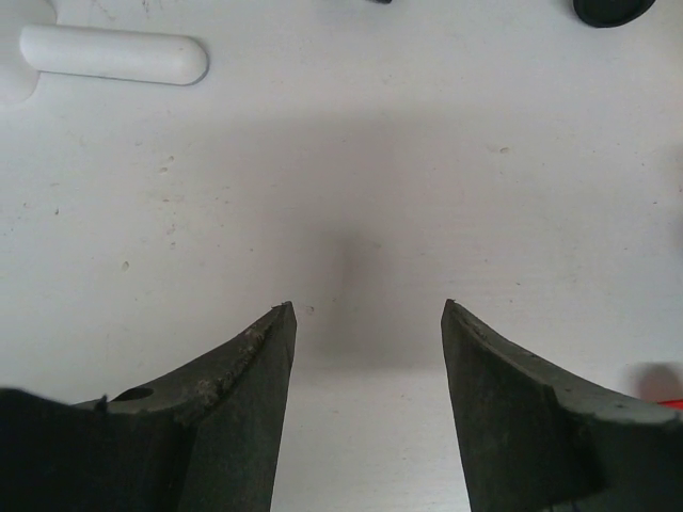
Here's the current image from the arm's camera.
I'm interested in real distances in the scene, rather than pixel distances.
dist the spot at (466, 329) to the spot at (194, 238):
15 cm
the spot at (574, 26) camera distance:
22 cm
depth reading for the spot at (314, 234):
21 cm
